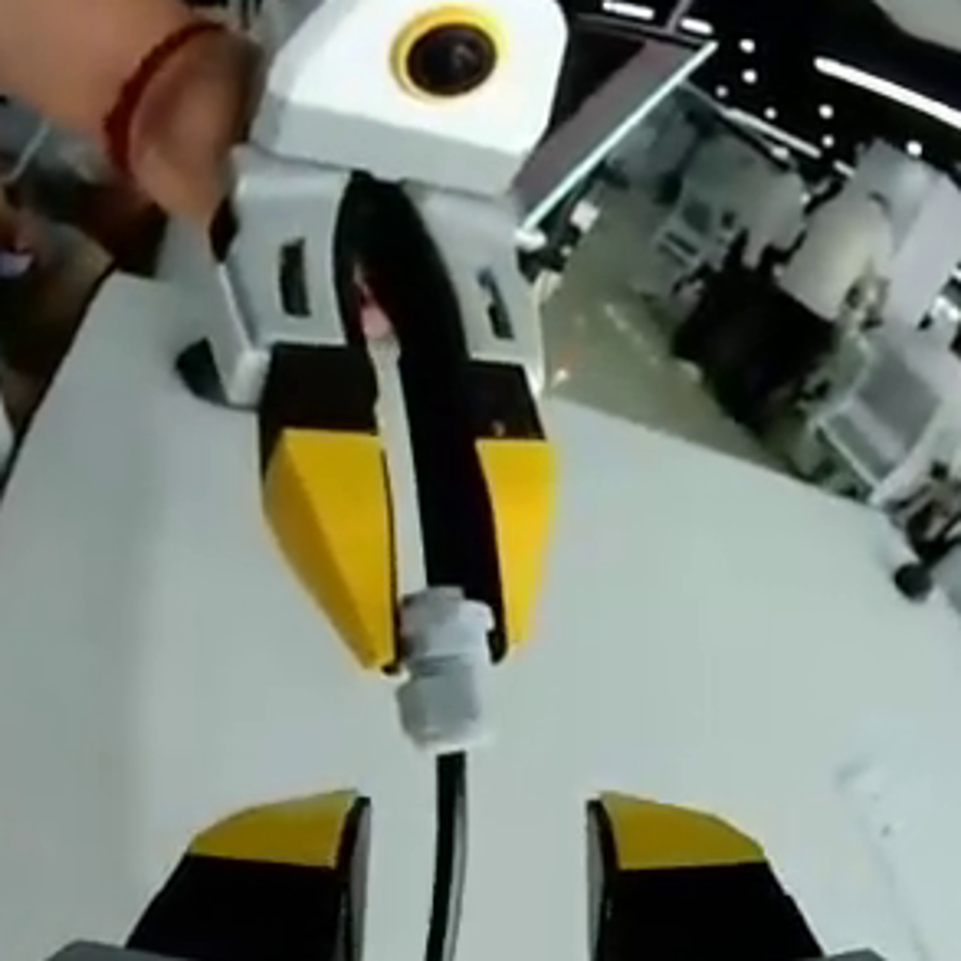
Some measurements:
Does the gland at (441,651) measure less than 3 centimeters from side to side? Write 1 for yes and 0 for no.
Answer: 1
Quick question, how long is the gland at (441,651)?
Answer: 3.2 centimeters
